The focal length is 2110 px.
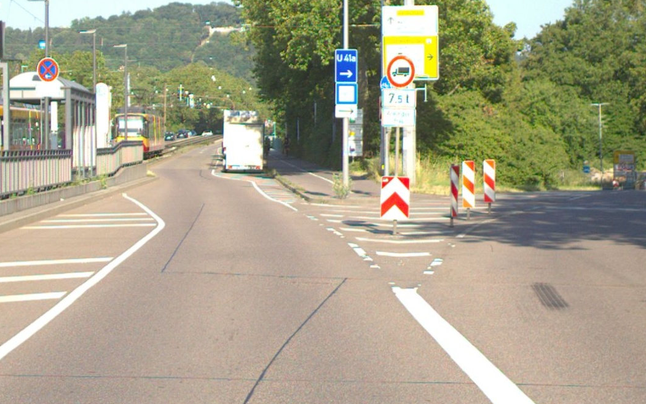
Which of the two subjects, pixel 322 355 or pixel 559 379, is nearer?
pixel 559 379

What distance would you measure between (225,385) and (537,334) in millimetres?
5207

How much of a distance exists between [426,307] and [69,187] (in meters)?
30.1

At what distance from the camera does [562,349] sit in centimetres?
1694

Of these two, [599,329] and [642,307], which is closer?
[599,329]

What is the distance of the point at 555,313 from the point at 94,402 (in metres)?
8.77

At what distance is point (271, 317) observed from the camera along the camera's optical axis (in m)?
19.6

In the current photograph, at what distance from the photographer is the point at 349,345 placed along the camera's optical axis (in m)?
16.9

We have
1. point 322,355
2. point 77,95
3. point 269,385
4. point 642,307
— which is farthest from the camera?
point 77,95

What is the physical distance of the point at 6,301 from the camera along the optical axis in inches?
816

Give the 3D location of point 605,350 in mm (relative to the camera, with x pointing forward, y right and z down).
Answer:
(16933, 2260, 1174)

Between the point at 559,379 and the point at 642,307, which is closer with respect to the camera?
the point at 559,379

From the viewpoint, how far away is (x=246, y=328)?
60.1 feet

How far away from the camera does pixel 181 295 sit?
2220 centimetres

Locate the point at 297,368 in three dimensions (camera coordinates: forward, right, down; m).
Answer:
(15.06, -0.18, 1.17)

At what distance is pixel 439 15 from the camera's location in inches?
3016

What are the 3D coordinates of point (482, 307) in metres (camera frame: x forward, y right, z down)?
(21.34, 1.60, 1.05)

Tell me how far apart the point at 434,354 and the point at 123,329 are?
309cm

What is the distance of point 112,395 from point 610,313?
8.54 metres

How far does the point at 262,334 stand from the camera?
57.9ft

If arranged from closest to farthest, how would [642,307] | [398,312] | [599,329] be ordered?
[599,329] → [398,312] → [642,307]

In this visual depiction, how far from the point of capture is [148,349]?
16.1m

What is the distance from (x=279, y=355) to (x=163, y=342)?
1.37 m
